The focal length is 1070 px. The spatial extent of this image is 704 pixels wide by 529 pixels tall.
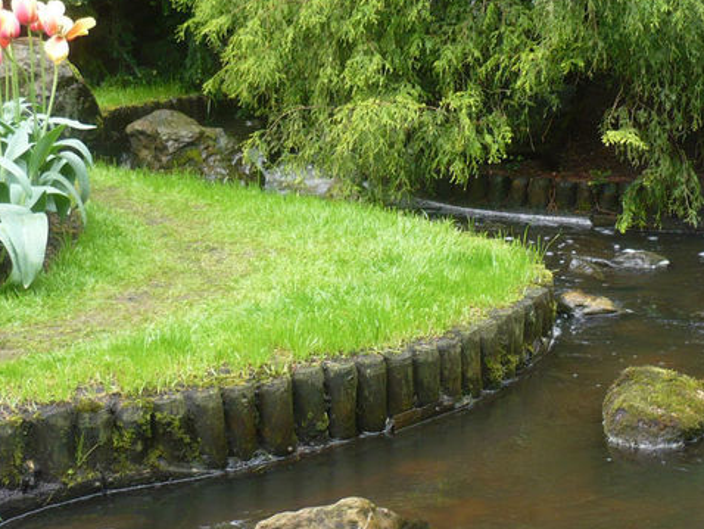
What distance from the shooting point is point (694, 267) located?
23.6ft

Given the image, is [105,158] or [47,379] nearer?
[47,379]

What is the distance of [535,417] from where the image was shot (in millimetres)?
4860

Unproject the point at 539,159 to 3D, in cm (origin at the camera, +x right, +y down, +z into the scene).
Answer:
(167, -93, 947)

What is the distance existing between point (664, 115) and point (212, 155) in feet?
12.5

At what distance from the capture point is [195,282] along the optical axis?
18.3ft

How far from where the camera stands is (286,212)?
6951 mm

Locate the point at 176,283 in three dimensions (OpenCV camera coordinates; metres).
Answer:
(-0.90, 0.09, 5.54)

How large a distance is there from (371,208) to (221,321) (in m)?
2.68

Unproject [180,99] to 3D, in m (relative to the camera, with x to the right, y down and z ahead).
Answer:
(-1.82, -1.75, 11.35)

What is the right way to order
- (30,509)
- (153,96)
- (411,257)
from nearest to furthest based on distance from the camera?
(30,509)
(411,257)
(153,96)

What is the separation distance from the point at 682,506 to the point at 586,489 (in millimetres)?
358

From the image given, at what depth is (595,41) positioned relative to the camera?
24.7ft

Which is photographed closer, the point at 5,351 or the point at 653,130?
the point at 5,351

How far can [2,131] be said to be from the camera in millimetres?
5546

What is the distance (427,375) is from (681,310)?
2.15 meters

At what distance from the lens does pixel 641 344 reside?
5737mm

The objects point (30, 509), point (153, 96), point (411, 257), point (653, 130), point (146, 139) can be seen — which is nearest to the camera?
point (30, 509)

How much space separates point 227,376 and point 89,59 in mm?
8767

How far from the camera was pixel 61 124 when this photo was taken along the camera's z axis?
5586 mm

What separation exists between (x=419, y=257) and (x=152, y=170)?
13.3ft

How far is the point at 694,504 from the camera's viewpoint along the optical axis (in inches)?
158

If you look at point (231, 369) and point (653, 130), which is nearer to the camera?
point (231, 369)
